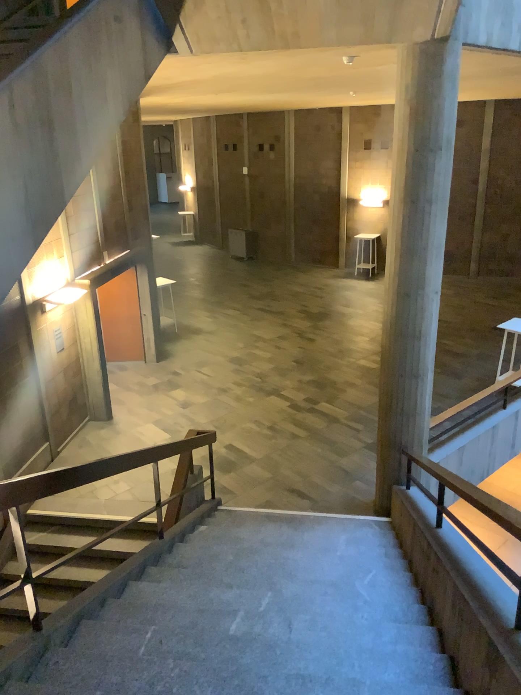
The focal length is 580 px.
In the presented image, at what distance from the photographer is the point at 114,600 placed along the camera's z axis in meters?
3.41

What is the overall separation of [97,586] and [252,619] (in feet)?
3.10

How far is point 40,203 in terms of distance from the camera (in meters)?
2.98

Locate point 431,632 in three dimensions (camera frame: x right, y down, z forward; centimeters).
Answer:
(94, 160, 314)

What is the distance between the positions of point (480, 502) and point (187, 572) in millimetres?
2153

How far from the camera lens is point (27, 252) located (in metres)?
2.91

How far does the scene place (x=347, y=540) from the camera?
4.93 meters

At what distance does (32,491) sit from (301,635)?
1595 millimetres

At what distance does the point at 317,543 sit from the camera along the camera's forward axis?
190 inches

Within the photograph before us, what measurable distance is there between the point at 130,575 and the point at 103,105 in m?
3.13

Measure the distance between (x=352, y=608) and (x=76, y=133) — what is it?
326 cm

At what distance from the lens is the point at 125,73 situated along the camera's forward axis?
425cm

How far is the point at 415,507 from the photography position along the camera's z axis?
13.9ft

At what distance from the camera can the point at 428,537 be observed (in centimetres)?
371

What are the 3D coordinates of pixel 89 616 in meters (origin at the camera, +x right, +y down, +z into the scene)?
(-0.94, 1.54, 3.19)

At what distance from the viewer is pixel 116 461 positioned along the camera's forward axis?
3.34m

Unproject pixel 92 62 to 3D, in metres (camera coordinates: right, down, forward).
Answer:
(-1.05, -1.74, 3.60)
